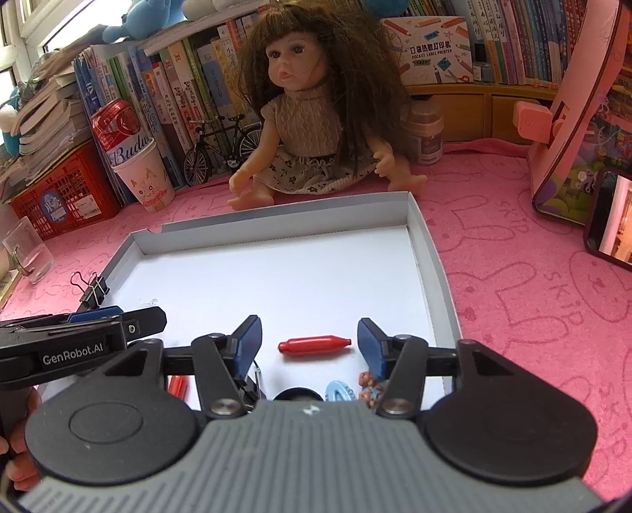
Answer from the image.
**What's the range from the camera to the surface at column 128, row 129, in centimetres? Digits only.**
32.2

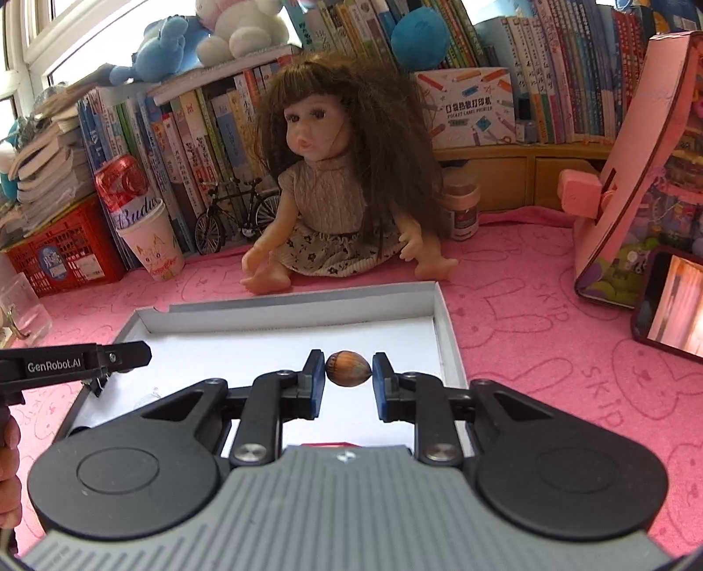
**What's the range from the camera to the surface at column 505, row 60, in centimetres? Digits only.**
30.4

